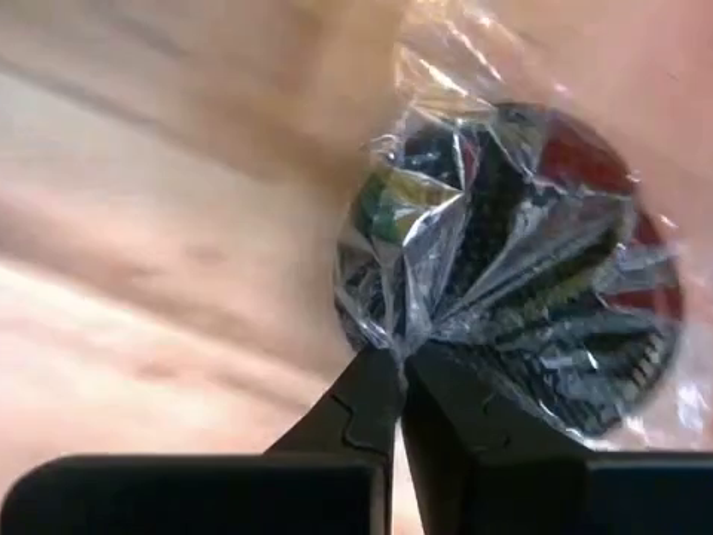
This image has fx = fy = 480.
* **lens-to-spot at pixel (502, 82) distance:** 10.1 cm
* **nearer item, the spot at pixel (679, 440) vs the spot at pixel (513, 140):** The spot at pixel (513, 140)
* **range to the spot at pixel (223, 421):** 13.4 cm
